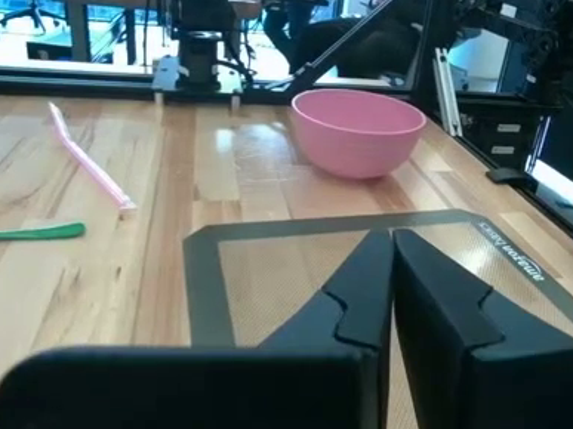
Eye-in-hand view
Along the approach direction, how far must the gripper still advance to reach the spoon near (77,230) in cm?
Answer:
Approx. 25.9 cm.
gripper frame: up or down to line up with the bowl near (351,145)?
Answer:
To aim directly at the bowl near (351,145), the end effector must shift, in its own frame, down.
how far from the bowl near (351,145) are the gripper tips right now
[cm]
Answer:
About 39.5 cm straight-line.
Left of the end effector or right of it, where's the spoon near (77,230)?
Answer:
Looks like left.
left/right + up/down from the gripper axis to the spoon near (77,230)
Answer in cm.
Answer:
The gripper should go 23.8 cm to the left and 12.7 cm down.
